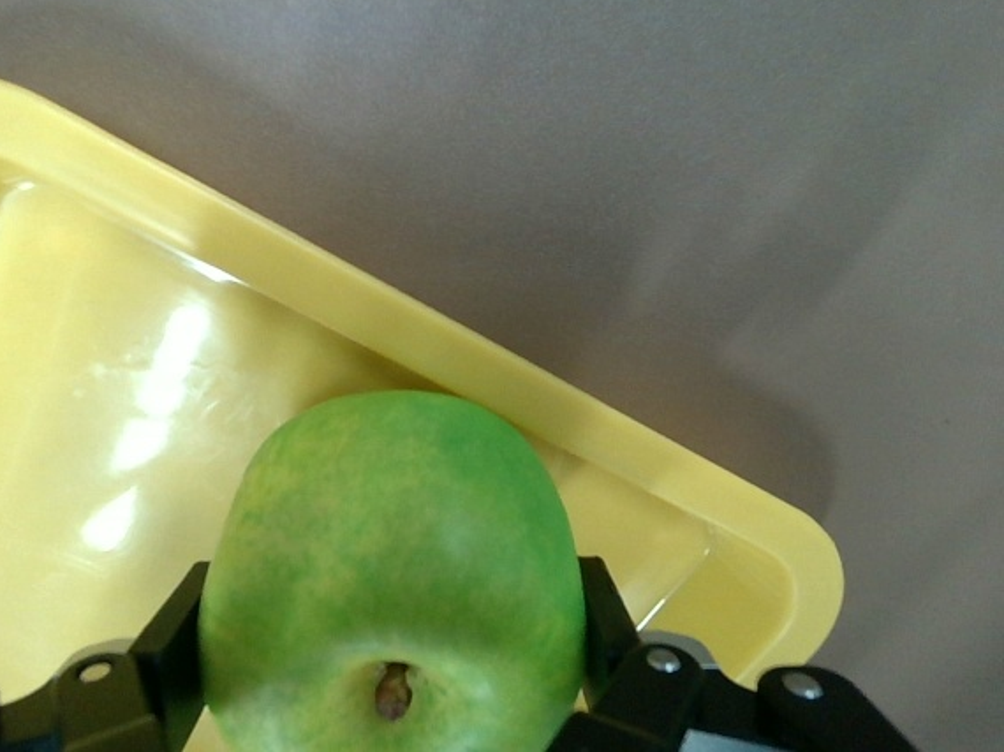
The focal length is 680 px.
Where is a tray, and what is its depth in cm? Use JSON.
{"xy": [97, 330], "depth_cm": 16.8}
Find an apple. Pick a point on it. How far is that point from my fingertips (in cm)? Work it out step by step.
Where the fingertips would meet: at (399, 580), depth ≈ 16.4 cm
Apple: at (395, 603), depth ≈ 11.7 cm
Forward = object depth − fingertip depth = 11.7 − 16.4 = -4.7 cm
Right of the fingertips ≈ 0.2 cm
Down from the fingertips ≈ -1.3 cm
Total distance = √(forward² + right² + down²) = √((-4.7)² + 0.2² + (-1.3)²) = 4.9 cm
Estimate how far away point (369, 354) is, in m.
0.174
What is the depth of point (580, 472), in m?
0.187
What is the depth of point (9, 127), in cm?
12.7
